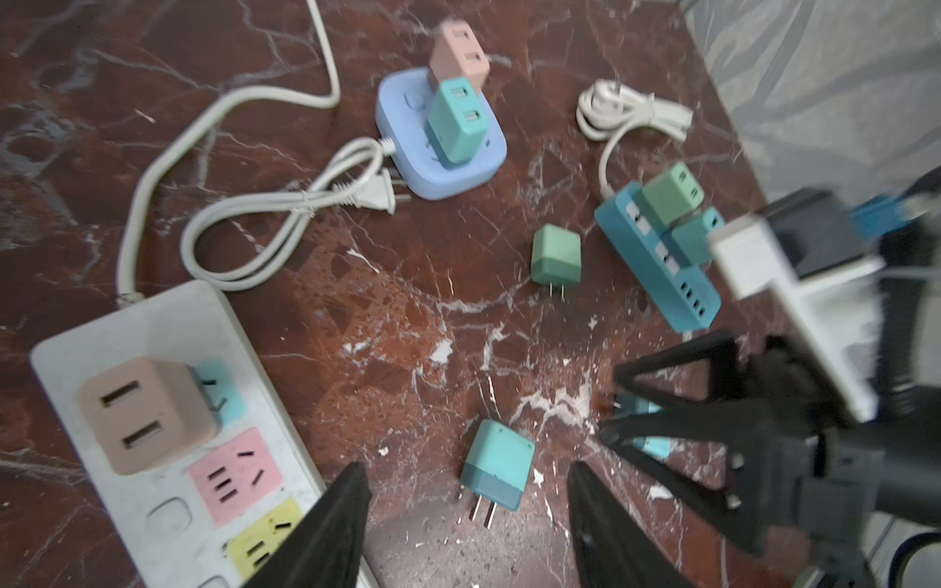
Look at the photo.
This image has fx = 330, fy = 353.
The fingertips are 16.0 cm off the work surface.
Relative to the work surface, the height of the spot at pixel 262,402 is 3.0 cm.
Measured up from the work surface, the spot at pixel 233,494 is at 3.1 cm.
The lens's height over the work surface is 25.7 cm.
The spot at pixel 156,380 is 7.6 cm above the work surface.
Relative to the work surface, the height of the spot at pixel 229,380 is 3.1 cm.
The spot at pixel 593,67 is 0.0 cm above the work surface.
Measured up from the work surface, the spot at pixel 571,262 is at 2.7 cm.
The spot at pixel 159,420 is 7.6 cm above the work surface.
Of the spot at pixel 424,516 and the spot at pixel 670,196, the spot at pixel 424,516 is lower.
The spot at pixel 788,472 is 16.6 cm above the work surface.
